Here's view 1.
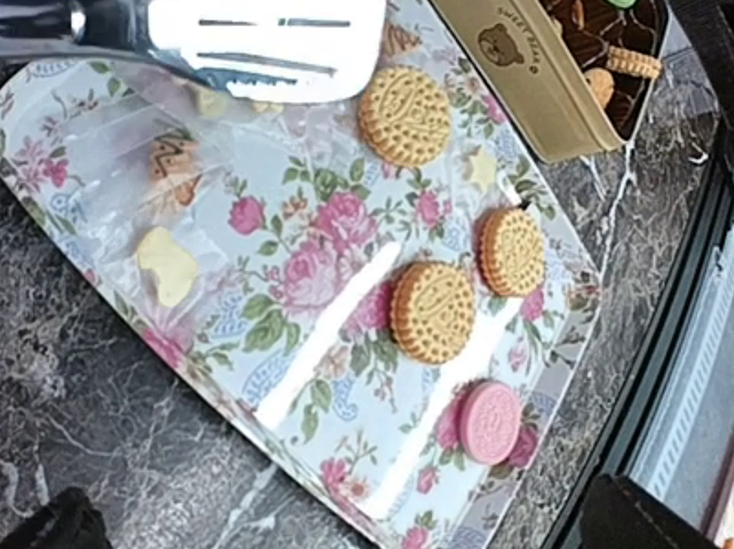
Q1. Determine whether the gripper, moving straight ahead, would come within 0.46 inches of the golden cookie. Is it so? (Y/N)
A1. N

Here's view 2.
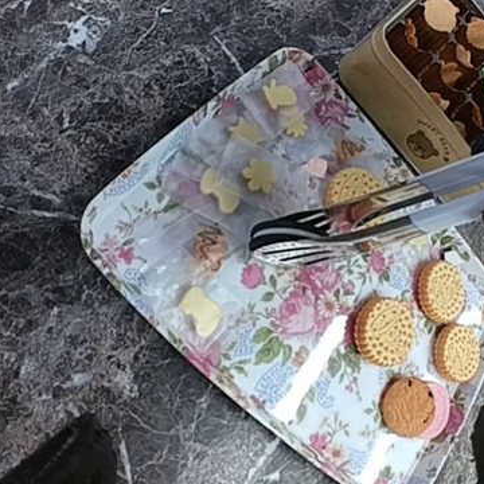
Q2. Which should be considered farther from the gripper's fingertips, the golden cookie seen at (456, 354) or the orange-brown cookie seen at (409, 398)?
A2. the golden cookie

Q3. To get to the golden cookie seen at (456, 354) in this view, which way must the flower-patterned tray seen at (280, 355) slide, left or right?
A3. right

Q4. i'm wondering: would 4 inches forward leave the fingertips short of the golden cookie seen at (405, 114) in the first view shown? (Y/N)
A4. Y

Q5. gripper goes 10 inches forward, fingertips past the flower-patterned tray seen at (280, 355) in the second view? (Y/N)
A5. Y

